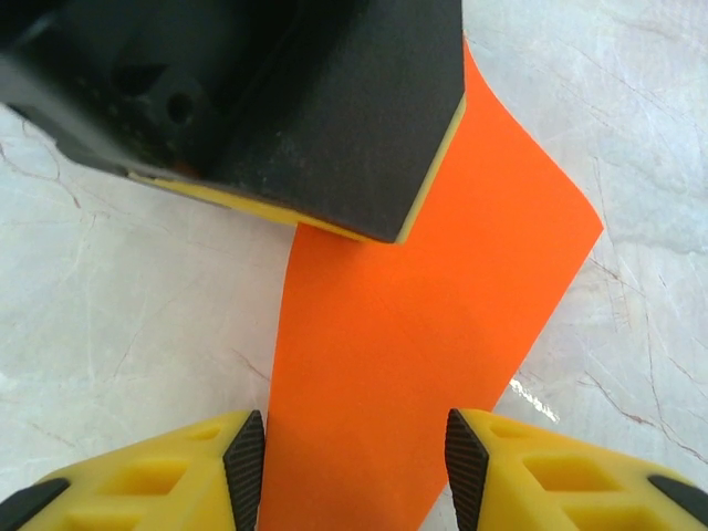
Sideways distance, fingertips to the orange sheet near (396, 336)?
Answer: 0.5 in to the right
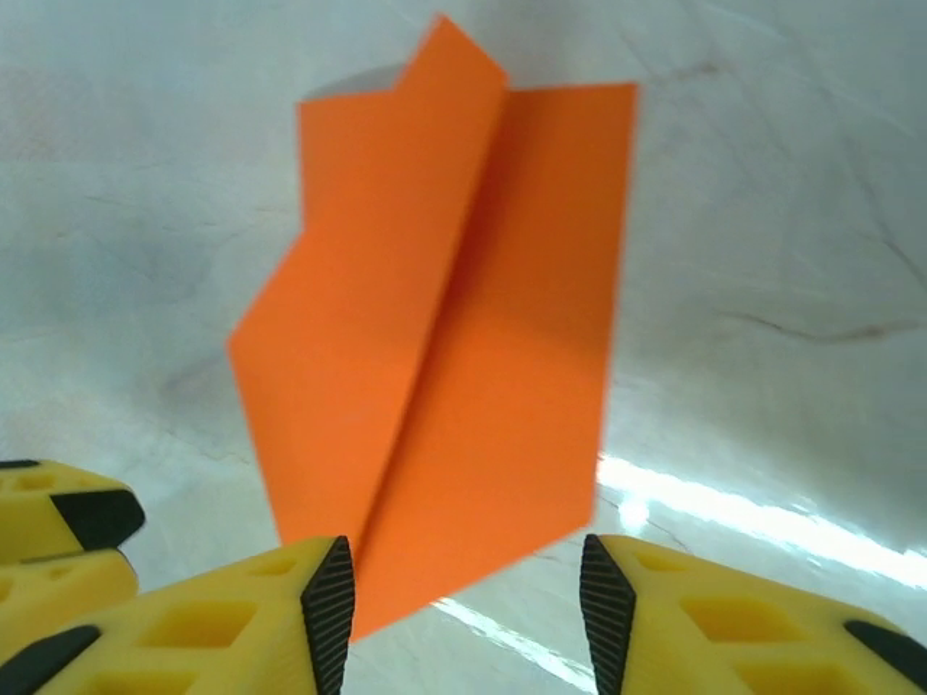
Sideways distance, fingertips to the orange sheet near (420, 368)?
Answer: 0.4 in to the left
